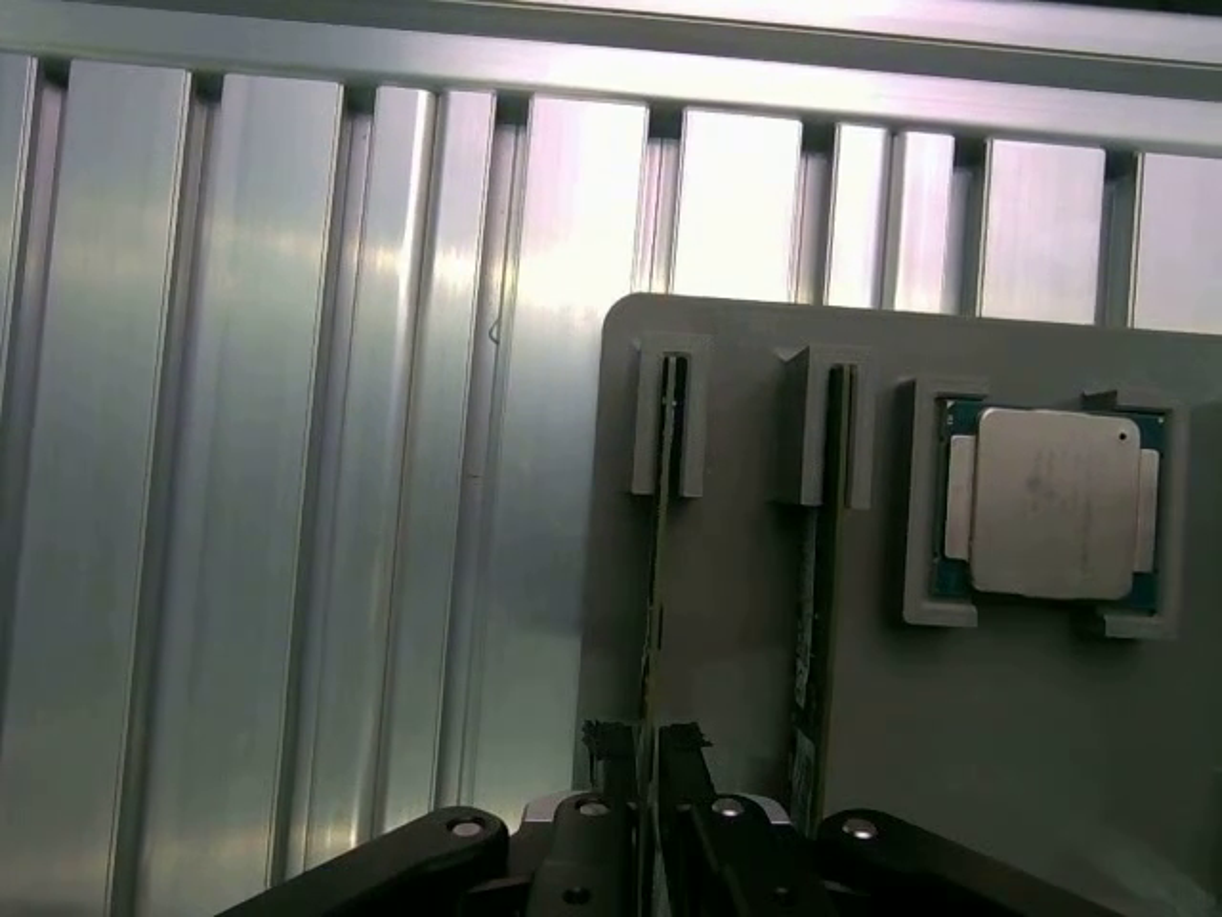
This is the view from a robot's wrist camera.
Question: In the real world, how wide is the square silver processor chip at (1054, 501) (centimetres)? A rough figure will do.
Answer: Best guess: 4 cm.

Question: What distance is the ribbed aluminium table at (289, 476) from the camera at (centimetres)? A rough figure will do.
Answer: I'd say 19 cm.

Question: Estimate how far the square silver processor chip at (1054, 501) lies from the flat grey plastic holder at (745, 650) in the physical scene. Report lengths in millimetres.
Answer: About 79 mm.

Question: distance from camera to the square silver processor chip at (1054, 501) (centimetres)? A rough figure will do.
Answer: Roughly 17 cm.

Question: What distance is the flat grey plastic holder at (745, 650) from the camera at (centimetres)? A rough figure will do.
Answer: Looks like 18 cm.

